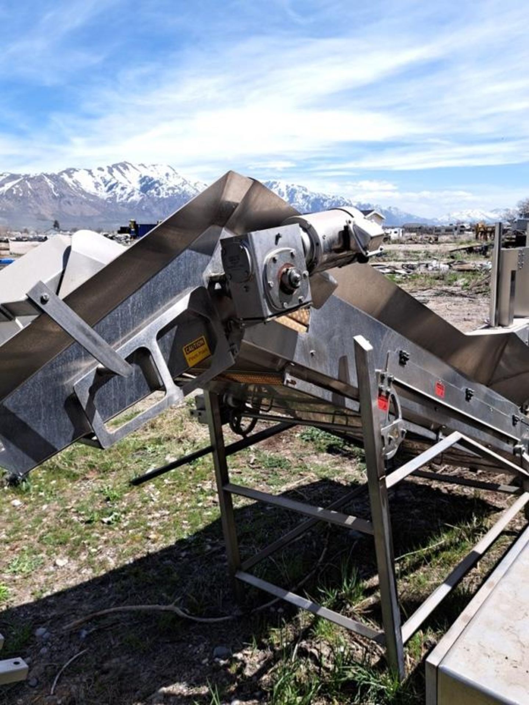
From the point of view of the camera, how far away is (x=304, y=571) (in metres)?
3.40

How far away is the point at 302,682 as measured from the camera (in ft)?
8.34

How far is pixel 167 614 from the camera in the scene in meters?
3.08

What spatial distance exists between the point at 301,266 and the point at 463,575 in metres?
1.82

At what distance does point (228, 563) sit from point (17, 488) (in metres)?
2.39

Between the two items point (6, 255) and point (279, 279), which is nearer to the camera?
point (279, 279)

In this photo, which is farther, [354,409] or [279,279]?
[354,409]

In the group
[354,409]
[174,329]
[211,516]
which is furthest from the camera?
[211,516]

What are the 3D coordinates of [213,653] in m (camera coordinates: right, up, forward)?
(-0.23, -1.39, 2.81)

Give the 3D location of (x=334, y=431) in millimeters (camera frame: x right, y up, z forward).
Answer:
(367, -416, 3217)

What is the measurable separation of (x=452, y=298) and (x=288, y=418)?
523 inches

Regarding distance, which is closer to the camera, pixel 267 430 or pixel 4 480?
pixel 267 430

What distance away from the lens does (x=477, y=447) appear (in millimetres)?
2811

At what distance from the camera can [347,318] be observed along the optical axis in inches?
86.7

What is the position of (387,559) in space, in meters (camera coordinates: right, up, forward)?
(0.46, -0.77, 2.27)

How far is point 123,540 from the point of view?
12.9 ft

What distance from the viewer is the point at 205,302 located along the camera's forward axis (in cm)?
175

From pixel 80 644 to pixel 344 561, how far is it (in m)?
1.45

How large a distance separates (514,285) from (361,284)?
169cm

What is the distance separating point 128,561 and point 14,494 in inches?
59.1

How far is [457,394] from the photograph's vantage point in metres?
2.83

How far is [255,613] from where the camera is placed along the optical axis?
3043 millimetres

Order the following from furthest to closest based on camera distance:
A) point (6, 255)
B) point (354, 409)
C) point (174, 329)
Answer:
point (6, 255)
point (354, 409)
point (174, 329)
